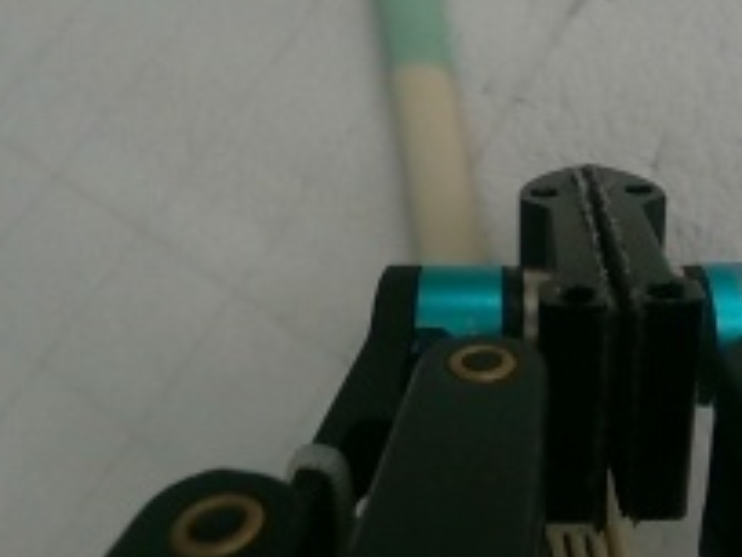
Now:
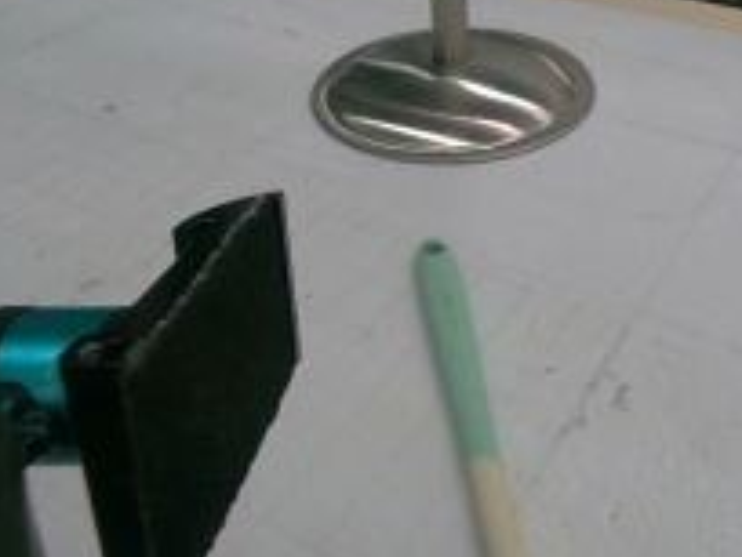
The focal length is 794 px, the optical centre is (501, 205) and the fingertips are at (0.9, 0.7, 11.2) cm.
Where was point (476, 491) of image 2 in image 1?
[406, 124]
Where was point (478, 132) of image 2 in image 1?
out of view
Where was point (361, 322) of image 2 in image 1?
out of view
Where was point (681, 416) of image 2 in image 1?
out of view
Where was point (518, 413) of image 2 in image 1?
out of view
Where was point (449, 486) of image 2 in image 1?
[363, 111]
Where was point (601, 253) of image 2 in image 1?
out of view
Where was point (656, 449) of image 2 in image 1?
out of view
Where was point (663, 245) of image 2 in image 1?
out of view
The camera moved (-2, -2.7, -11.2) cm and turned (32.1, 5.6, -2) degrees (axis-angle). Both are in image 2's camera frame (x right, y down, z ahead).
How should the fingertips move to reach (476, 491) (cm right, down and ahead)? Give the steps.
Same point in image 1: (406, 124)
Lens distortion: small
Without the rotation = (406, 124) rotated by (-32.1, -5.6, 2) degrees = (304, 595)
Parallax in x = 304 - 476 = -172 px
Pixels from centre = 304 - 501 = -197 px
Depth = (focal length · move right - pixels from centre · move ahead) / parallax = (794 · (-2) - (-197) · (-11.2)) / (-172) = (-1588 - 2206.4) / (-172) = -3794.4 / (-172) = 22.1 cm
Right of the camera = (x - centre x) · depth / focal length = (476 - 501) · 22.1 / 794 = -0.7 cm
Down from the camera = (y - centre y) · depth / focal length = (491 - 205) · 22.1 / 794 = 8.0 cm
Offset = (right, down, depth) - fingertips = (-0.7, 8.0, 22.1) - (0.9, 0.7, 11.2) = (-1.6, 7.3, 10.9) cm
Between the fingers? no
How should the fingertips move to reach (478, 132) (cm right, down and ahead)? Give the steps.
Same point in image 1: out of view, so can't triangulate
Depth by eye ≈ 37.7 cm
Right of the camera = (x - centre x) · depth / focal length = (478 - 501) · 37.7 / 794 = -1.1 cm
Down from the camera = (y - centre y) · depth / focal length = (132 - 205) · 37.7 / 794 = -3.5 cm
Offset = (right, down, depth) - fingertips = (-1.1, -3.5, 37.7) - (0.9, 0.7, 11.2) = (-2.0, -4.2, 26.5) cm
Between the fingers? no
